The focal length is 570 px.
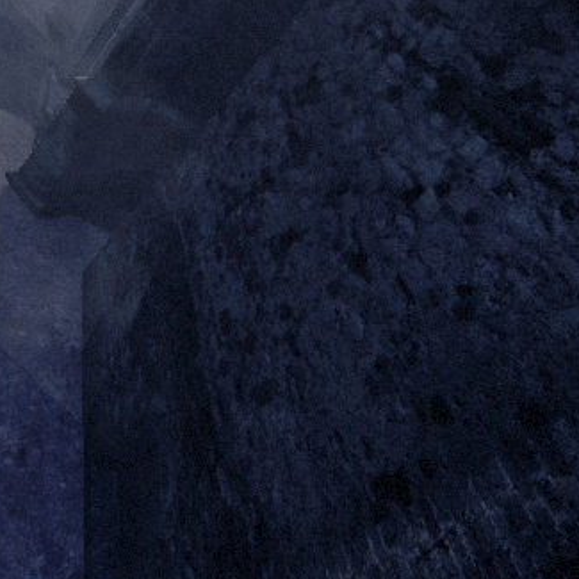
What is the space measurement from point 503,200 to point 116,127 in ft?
21.5

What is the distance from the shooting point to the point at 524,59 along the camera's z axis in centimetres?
430

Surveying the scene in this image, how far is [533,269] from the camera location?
3.68m

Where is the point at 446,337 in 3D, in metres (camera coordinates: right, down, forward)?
(0.97, 0.29, 3.93)

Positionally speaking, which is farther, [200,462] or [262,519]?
[200,462]

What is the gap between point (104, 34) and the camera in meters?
11.9

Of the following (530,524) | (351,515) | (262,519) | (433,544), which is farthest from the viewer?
(262,519)

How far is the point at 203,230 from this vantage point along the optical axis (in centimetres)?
663

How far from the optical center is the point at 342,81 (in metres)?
5.79

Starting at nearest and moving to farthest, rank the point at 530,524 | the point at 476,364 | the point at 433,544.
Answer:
the point at 530,524 < the point at 433,544 < the point at 476,364

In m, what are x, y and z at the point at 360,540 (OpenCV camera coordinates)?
(0.32, 1.23, 3.01)

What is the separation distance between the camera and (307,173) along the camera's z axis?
561cm

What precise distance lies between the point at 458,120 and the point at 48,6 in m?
15.7

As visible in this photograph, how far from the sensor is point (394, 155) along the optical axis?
4.85 metres

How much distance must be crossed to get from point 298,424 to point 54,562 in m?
3.29

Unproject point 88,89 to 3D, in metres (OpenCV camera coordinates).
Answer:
(-3.00, -2.98, 7.93)

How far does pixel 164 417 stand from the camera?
19.3 feet

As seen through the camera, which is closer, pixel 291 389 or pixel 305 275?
pixel 291 389

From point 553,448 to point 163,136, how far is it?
27.0 ft

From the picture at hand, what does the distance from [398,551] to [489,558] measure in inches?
16.9

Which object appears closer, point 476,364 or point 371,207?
point 476,364

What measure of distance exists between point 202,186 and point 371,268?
327cm

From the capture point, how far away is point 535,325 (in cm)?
356
